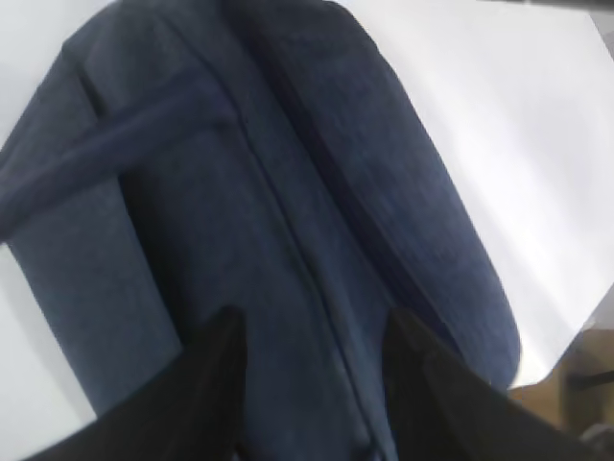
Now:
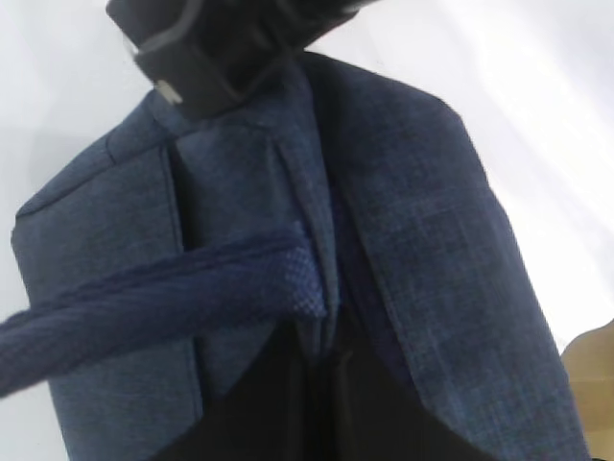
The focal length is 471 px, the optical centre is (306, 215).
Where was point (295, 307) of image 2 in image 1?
moved
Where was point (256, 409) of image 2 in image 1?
on the gripper
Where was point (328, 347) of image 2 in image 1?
on the gripper
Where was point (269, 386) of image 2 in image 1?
on the gripper
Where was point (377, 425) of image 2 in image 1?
on the gripper
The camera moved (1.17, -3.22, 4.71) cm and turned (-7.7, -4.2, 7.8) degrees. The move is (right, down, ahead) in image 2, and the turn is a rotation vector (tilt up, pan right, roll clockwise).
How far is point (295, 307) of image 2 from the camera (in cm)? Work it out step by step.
Same point in image 1: it moved, so can't triangulate
Depth by eye ≈ 9.5 cm
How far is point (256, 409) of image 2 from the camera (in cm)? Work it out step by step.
Same point in image 1: it moves with the camera, so can't triangulate
Depth by eye ≈ 7.4 cm
